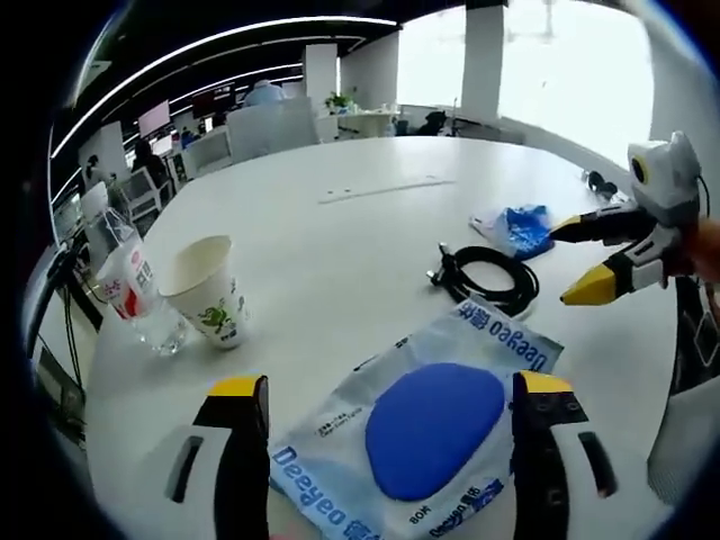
[request] Which is further off, point (x=315, y=320) or the thin flat strip @ (x=381, y=188)?
(A) point (x=315, y=320)
(B) the thin flat strip @ (x=381, y=188)
[reply] B
[request] What's the depth of the small blue plastic bag @ (x=520, y=228) in this frame?
(A) 589 mm
(B) 310 mm
[reply] B
[request] the paper cup @ (x=208, y=290) vs the white table @ (x=338, y=249), which is further away
(A) the white table
(B) the paper cup
[reply] A
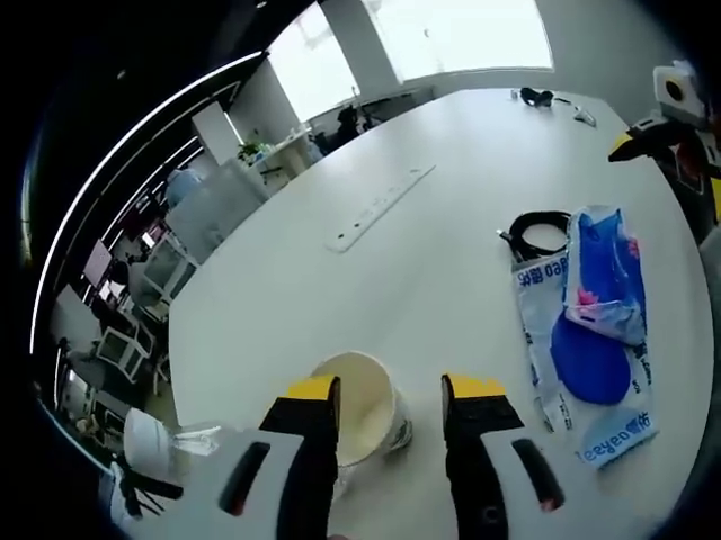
[request] Which is further off, point (x=584, y=282) or point (x=553, y=123)?
(A) point (x=553, y=123)
(B) point (x=584, y=282)
[reply] A
[request] What's the depth of the white table @ (x=451, y=169) in this frame?
(A) 886 mm
(B) 442 mm
[reply] B
[request] point (x=532, y=324) vs point (x=462, y=88), which is further away
(A) point (x=462, y=88)
(B) point (x=532, y=324)
[reply] A
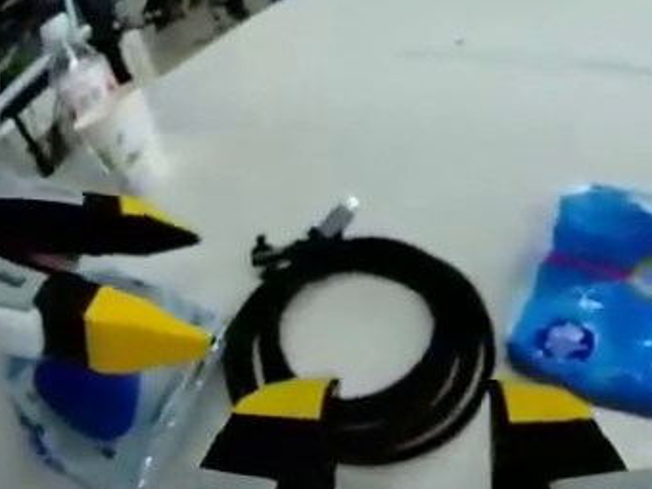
[request] Which is further off, point (x=470, y=127) or the bottle @ (x=73, y=81)?
(A) the bottle @ (x=73, y=81)
(B) point (x=470, y=127)
[reply] A
[request] What's the depth of point (x=334, y=152) in this frame?
(A) 272 mm
(B) 154 mm
[reply] A
[request] point (x=466, y=183) vs point (x=196, y=2), which is further away
(A) point (x=466, y=183)
(B) point (x=196, y=2)
[reply] B
